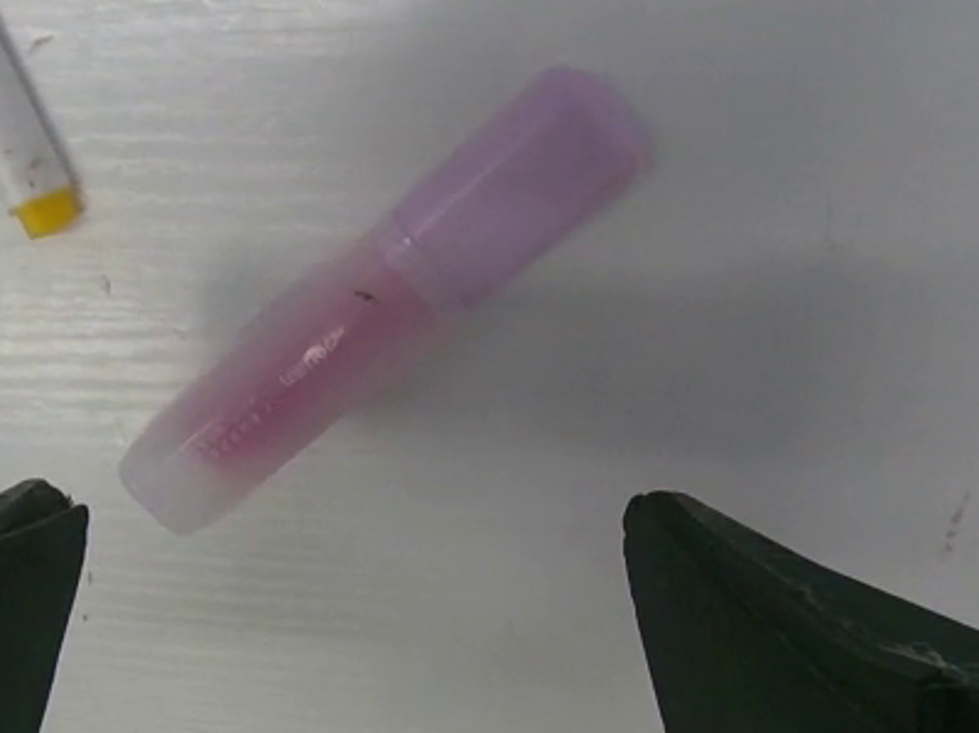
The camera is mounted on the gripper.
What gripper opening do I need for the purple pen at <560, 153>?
2.2cm.

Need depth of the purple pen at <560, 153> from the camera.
16.5cm.

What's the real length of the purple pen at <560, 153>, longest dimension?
12.7cm.

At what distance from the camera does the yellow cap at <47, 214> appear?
18.1cm.

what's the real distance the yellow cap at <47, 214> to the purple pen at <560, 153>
9.5cm.

